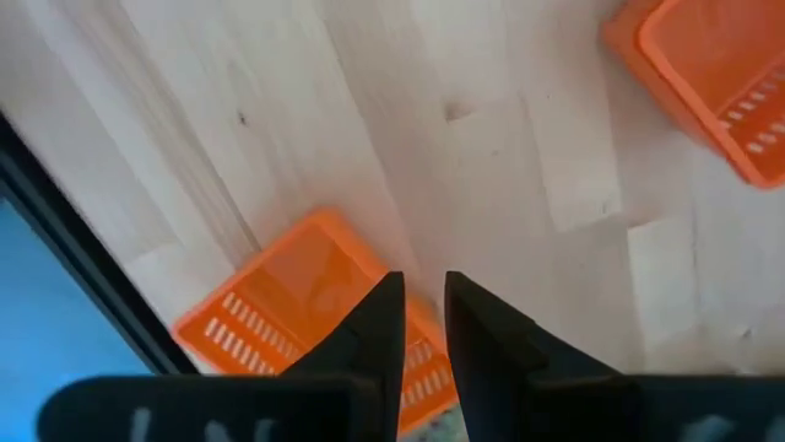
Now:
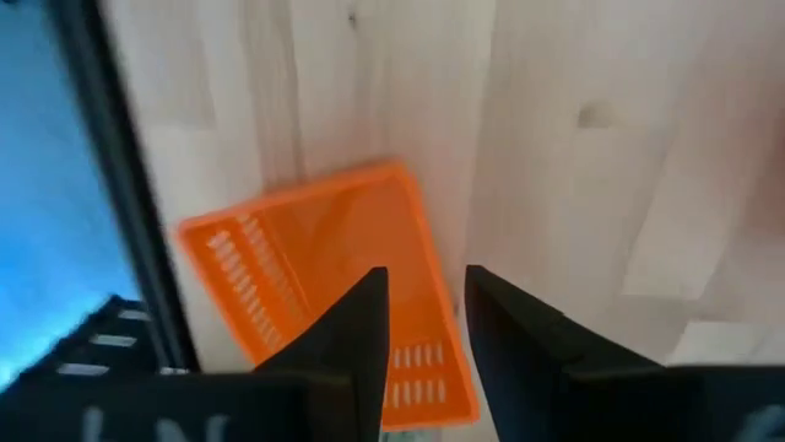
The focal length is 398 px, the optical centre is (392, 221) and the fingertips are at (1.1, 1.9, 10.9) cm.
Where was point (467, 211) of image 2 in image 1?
[402, 224]
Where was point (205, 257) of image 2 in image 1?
[205, 344]
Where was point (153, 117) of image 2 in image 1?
[128, 254]
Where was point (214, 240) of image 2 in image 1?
[209, 328]
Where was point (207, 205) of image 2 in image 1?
[197, 304]
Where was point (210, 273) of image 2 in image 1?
[214, 355]
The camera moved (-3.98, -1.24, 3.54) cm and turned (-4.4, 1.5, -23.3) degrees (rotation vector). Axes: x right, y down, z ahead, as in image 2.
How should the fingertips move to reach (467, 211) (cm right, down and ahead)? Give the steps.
Same point in image 1: (402, 224)
Lens distortion: small
Corrected for the turn = (402, 224) rotated by (4.4, -1.5, 23.3) degrees = (396, 196)
Disparity in x = 396 - 467 = -71 px
Pixels from centre = 396 - 392 = 4 px
Depth = (focal length * move right - pixels from centre * move ahead) / disparity = (398 * (-3.98) - 4 * 3.54) / (-71) = (-1584.04 - 14.16) / (-71) = -1598.2 / (-71) = 22.5 cm
Right of the camera = (x - centre x) * depth / focal length = (467 - 392) * 22.5 / 398 = 4.2 cm
Down from the camera = (y - centre y) * depth / focal length = (211 - 221) * 22.5 / 398 = -0.6 cm
From the fingertips = (right, down, depth) - fingertips = (4.2, -0.6, 22.5) - (1.1, 1.9, 10.9) = (3.1, -2.5, 11.6) cm
Is that point where the fingertips would close? no
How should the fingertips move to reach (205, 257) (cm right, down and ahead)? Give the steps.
Same point in image 1: (205, 344)
Lens distortion: small
Corrected for the turn = (205, 344) rotated by (4.4, -1.5, 23.3) degrees = (167, 228)
Disparity in x = 167 - 205 = -38 px
Pixels from centre = 167 - 392 = -225 px
Depth = (focal length * move right - pixels from centre * move ahead) / disparity = (398 * (-3.98) - (-225) * 3.54) / (-38) = (-1584.04 - (-796.5)) / (-38) = -787.54 / (-38) = 20.7 cm
Right of the camera = (x - centre x) * depth / focal length = (205 - 392) * 20.7 / 398 = -9.7 cm
Down from the camera = (y - centre y) * depth / focal length = (257 - 221) * 20.7 / 398 = 1.9 cm
From the fingertips = (right, down, depth) - fingertips = (-9.7, 1.9, 20.7) - (1.1, 1.9, 10.9) = (-10.8, 0.0, 9.8) cm
Is that point where the fingertips would close? no
